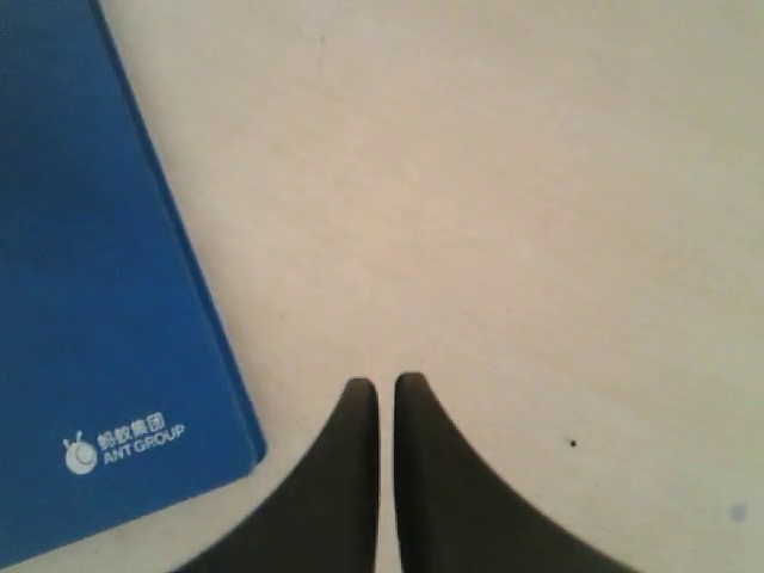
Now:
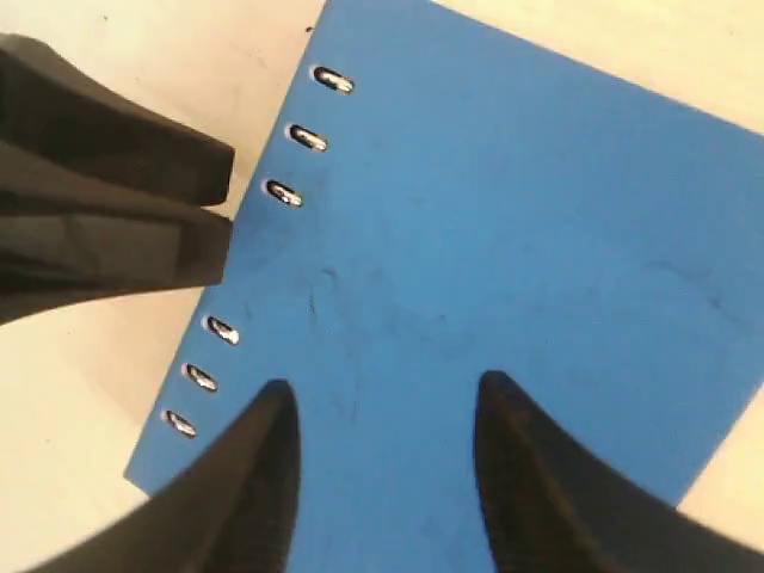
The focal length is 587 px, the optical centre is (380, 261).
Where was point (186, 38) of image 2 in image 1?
out of view
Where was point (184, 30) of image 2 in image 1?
out of view
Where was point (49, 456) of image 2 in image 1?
out of view
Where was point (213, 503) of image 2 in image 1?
on the gripper
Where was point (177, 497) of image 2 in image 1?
on the gripper
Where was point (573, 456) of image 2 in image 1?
on the gripper
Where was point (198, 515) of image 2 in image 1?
on the gripper
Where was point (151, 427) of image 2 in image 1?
out of view
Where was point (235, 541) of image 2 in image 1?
on the gripper
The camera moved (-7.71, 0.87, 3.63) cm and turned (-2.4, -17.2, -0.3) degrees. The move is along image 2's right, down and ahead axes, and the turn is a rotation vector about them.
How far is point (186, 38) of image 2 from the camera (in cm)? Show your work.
Match in image 1: out of view, so can't triangulate
Depth by eye: about 22.6 cm
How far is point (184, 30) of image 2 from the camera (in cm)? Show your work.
Match in image 1: out of view, so can't triangulate
Depth by eye: about 22.6 cm
